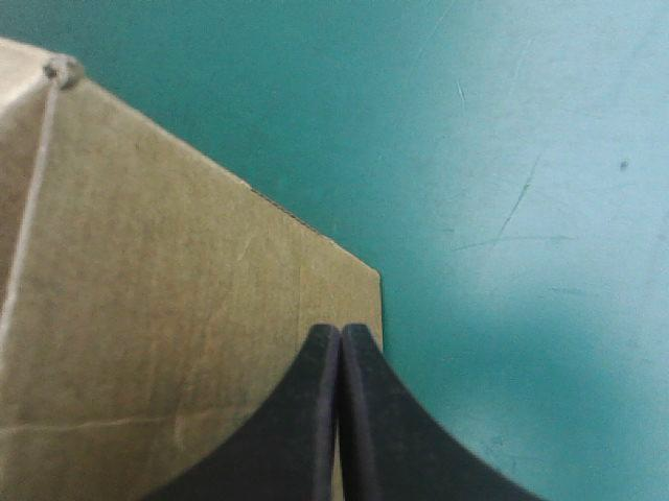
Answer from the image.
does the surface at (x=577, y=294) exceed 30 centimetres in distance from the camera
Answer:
No.
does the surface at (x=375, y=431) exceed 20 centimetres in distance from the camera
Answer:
No.
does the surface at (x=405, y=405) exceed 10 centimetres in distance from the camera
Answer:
No.
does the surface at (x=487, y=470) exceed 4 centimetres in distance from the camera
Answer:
Yes.
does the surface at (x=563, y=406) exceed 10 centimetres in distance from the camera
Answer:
Yes.
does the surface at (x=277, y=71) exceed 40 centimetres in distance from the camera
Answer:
No.
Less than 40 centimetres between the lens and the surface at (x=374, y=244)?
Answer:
Yes.
